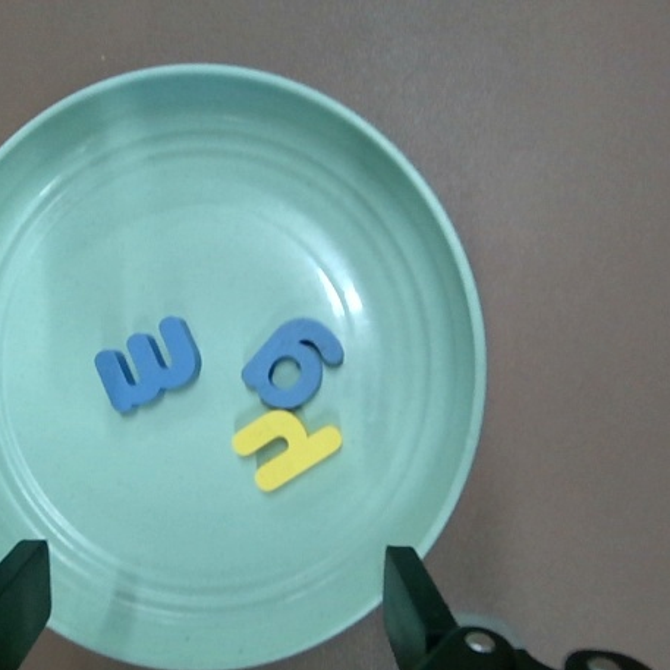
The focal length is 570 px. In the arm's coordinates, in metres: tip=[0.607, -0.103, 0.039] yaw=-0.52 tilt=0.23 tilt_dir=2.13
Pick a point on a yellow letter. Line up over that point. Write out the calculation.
Yellow letter: pixel (305, 450)
Where the gripper would land: (246, 535)
Offset right in the image: about 0.022 m
Offset up in the image: about 0.031 m
Image right, in the arm's axes = (cos(yaw), sin(yaw)) = (cos(-0.52), sin(-0.52)) = (0.868, -0.497)
Image up, in the arm's axes = (-sin(yaw), cos(yaw)) = (0.497, 0.868)
Move = offset right * image right + offset up * image up = 0.022 * (0.868, -0.497) + 0.031 * (0.497, 0.868) = (0.035, 0.016) m
Goal = tip + move = (0.607, -0.103) + (0.035, 0.016) = (0.642, -0.087) m
Distance to move = sqrt(0.035^2 + 0.016^2) = 0.038 m
Lined up to begin with (within 0.02 m)? 0.038 >= 0.02, so no
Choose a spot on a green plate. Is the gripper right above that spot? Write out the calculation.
Green plate: pixel (222, 198)
Where the gripper would land: (246, 535)
Offset right in the image: about -0.007 m
Offset up in the image: about 0.121 m
Image right, in the arm's axes = (cos(yaw), sin(yaw)) = (cos(-0.52), sin(-0.52)) = (0.868, -0.497)
Image up, in the arm's axes = (-sin(yaw), cos(yaw)) = (0.497, 0.868)
Move = offset right * image right + offset up * image up = -0.007 * (0.868, -0.497) + 0.121 * (0.497, 0.868) = (0.054, 0.109) m
Goal = tip + move = (0.607, -0.103) + (0.054, 0.109) = (0.661, 0.006) m
Distance to move = sqrt(0.054^2 + 0.109^2) = 0.122 m
Lined up (within 0.02 m)? 0.122 >= 0.02, so no
